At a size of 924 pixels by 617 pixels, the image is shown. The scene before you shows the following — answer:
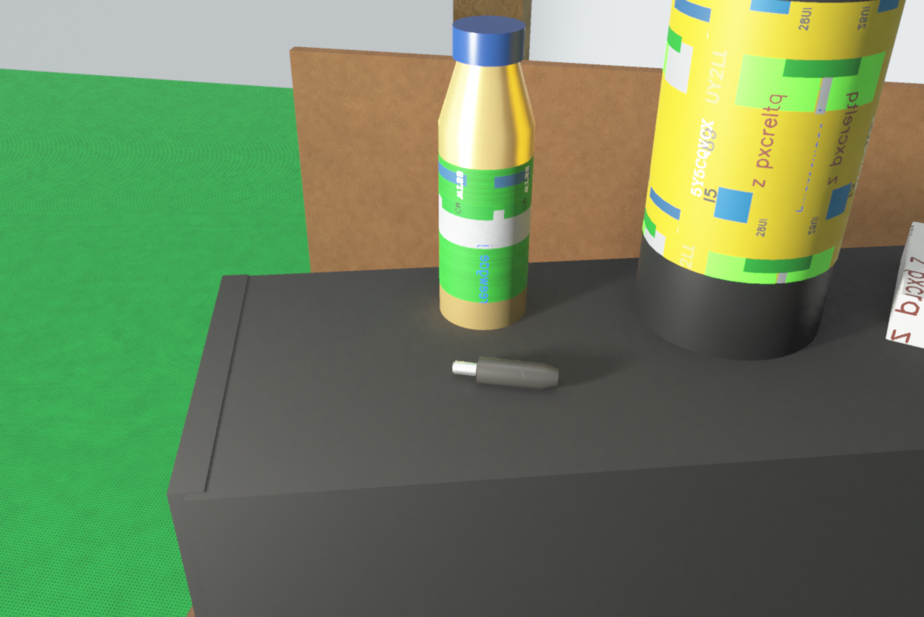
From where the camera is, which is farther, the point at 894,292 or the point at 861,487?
the point at 894,292

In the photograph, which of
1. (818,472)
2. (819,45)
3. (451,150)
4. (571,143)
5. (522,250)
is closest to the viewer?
(819,45)

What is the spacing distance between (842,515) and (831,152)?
146mm

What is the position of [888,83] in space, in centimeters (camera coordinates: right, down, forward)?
(50.7, -26.7, 103.7)

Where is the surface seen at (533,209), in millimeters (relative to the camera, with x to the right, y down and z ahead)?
(98, -135, 1194)

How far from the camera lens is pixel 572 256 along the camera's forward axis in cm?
122.0

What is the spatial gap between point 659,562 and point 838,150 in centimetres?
18.0

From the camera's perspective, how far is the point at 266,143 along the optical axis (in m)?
4.267

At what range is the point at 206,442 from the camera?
13.43 inches

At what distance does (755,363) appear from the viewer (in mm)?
390

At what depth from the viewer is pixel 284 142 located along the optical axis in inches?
168.38

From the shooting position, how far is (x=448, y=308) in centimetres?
41.4

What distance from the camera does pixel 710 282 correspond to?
0.376 m

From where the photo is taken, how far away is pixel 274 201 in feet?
12.148

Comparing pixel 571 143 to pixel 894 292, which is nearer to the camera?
pixel 894 292

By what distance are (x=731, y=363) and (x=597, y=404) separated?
7.1cm

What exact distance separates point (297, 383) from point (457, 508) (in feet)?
0.304
